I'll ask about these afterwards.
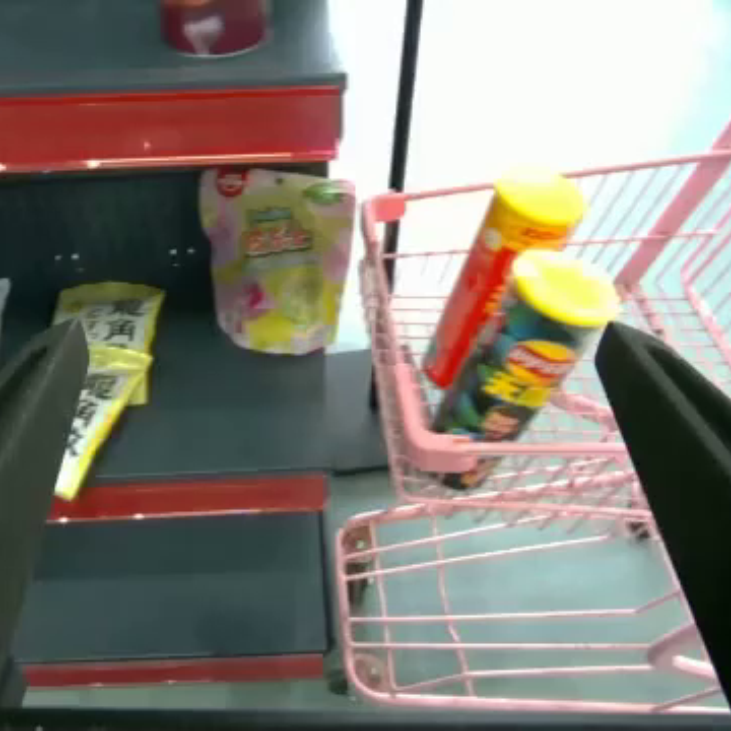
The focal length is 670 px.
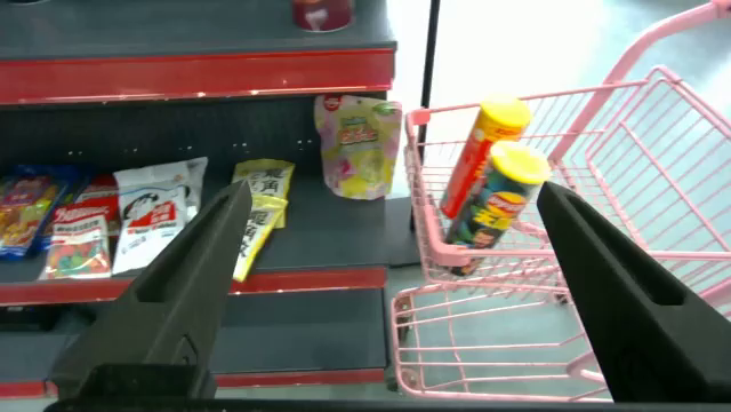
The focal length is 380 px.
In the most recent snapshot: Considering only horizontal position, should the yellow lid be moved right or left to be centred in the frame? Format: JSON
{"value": "left"}
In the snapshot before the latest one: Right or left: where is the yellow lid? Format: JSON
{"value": "right"}
